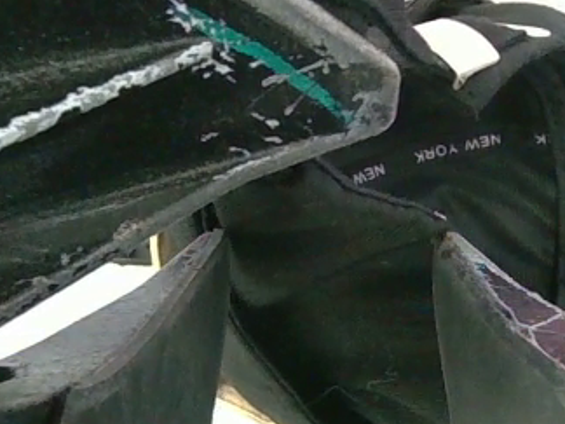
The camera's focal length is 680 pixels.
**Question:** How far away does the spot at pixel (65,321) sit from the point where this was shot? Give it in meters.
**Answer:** 0.434 m

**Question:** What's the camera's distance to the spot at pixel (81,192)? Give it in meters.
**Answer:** 0.093 m

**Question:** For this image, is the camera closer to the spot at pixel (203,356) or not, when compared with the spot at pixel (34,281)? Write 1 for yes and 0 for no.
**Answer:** 0

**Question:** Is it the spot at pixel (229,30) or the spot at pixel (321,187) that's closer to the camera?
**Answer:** The spot at pixel (229,30)

